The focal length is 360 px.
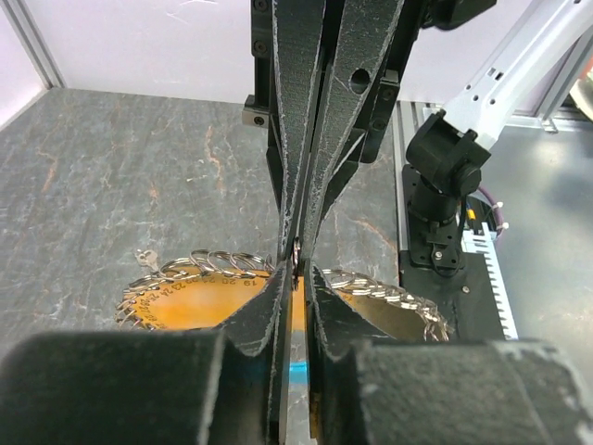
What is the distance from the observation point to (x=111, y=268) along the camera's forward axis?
461 mm

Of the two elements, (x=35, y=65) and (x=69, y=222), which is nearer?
(x=69, y=222)

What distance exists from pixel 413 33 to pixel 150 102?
0.673m

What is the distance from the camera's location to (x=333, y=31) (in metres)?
0.141

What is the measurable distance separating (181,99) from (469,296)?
629 mm

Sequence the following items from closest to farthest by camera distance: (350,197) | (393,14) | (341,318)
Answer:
(341,318) < (393,14) < (350,197)

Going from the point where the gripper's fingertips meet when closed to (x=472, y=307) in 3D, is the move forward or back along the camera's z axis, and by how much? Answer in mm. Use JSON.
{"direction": "forward", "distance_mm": 283}

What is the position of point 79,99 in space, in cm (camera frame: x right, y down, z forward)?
(-44.5, -24.7, 71.8)

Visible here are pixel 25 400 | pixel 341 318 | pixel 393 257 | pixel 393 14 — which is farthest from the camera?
pixel 393 257

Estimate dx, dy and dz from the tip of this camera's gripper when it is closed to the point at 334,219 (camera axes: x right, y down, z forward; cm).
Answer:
(4.9, -2.5, 37.5)

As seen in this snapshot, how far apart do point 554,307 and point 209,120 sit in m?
0.613

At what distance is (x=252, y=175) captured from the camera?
0.581 meters

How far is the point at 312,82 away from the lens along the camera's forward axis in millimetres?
144

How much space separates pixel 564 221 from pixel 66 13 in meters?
0.934

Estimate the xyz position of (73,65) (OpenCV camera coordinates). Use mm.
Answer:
(-480, -332, 755)

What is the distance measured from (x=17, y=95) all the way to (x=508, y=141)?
3.098 feet

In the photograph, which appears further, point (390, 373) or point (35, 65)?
point (35, 65)

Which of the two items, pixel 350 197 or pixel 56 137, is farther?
pixel 56 137

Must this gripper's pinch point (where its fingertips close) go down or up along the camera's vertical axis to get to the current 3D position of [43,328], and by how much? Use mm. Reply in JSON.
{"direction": "down", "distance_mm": 100}

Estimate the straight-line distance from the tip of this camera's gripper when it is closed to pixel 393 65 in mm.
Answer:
109

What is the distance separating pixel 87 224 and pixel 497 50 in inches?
22.03

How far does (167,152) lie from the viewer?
615 millimetres

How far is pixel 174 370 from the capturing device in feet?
0.107

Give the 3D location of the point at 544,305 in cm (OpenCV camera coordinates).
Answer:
(29.6, 10.0, 43.9)

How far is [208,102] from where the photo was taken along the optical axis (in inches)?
28.39

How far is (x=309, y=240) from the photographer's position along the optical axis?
0.151m

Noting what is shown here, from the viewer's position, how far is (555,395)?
0.100 feet
